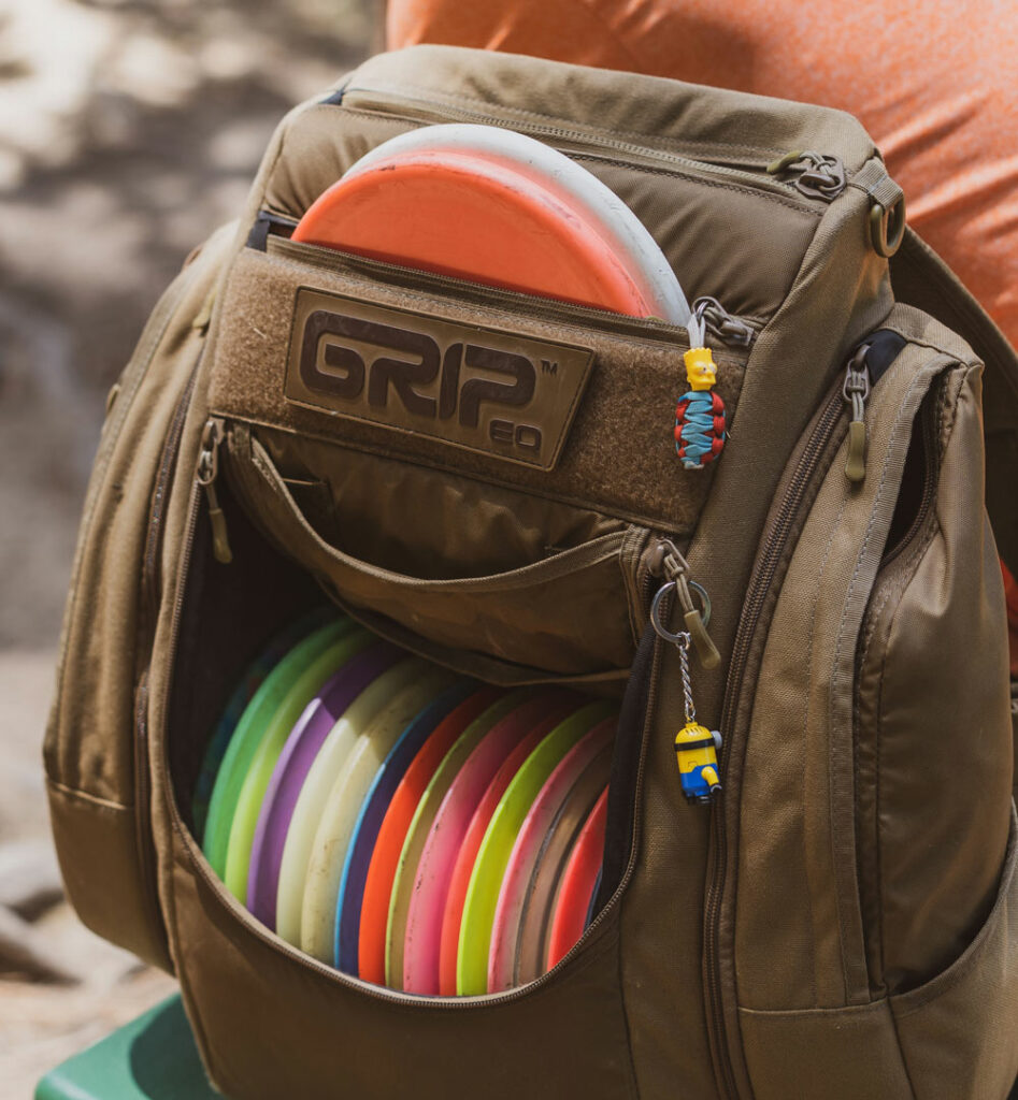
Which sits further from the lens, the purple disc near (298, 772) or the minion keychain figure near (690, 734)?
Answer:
the purple disc
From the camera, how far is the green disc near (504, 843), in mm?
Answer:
around 992mm
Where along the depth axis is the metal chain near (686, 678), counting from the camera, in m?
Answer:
around 0.897m
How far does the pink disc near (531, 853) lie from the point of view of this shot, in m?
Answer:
around 0.981m
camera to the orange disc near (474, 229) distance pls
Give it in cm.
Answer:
around 93.2cm
